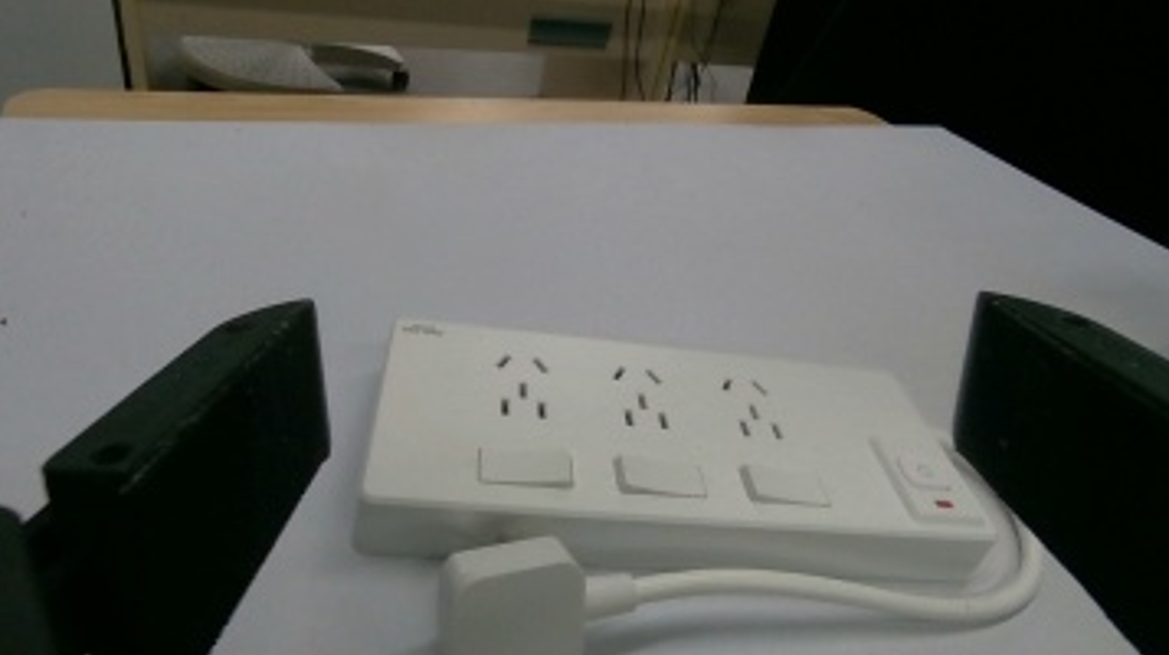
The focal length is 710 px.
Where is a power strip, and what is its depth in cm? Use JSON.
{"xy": [679, 456], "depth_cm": 24.1}
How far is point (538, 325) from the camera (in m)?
0.325
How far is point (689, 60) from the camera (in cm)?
190.5
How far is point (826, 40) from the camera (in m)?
1.465
